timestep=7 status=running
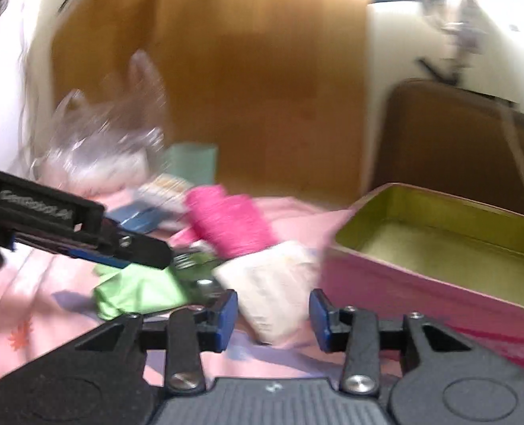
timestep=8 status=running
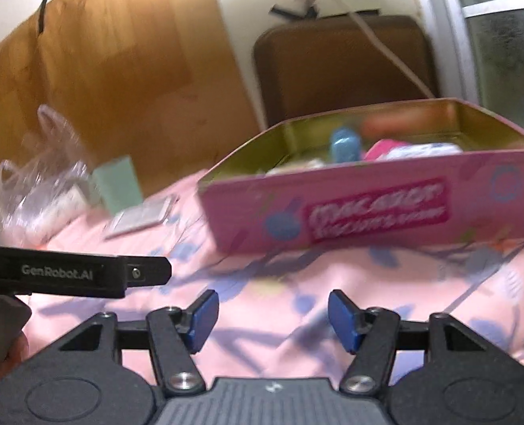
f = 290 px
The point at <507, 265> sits 5.5 inches from the camera.
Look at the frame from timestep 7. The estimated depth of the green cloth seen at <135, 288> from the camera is 9.1 inches.
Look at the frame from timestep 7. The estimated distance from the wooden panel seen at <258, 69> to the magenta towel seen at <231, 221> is 11.8 inches.
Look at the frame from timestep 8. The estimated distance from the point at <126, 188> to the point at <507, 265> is 22.2 inches.
